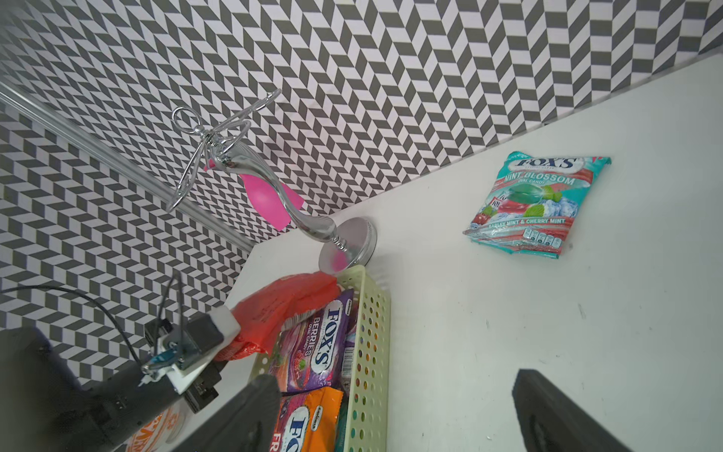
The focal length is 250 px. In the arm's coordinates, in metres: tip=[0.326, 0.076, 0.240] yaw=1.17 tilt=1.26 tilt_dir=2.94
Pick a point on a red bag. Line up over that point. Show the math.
Red bag: at (282, 305)
Spot straight below the gripper: (509, 443)
Gap right in the picture ≈ -0.203 m
Gap up in the picture ≈ 0.127 m
Picture right, in the arm's axes = (cos(yaw), sin(yaw)) = (cos(1.17), sin(1.17)) = (0.390, 0.921)
Picture up, in the arm's axes = (-sin(yaw), cos(yaw)) = (-0.921, 0.390)
Move = gap right · picture right + gap up · picture up = -0.203 · (0.390, 0.921) + 0.127 · (-0.921, 0.390) = (-0.196, -0.137) m
Goal = tip + move = (0.326, 0.076) + (-0.196, -0.137) = (0.130, -0.061) m
Length of the move = √((-0.196)² + (-0.137)²) = 0.239 m
Lined up already (within 0.02 m)? 0.239 ≥ 0.02, so no
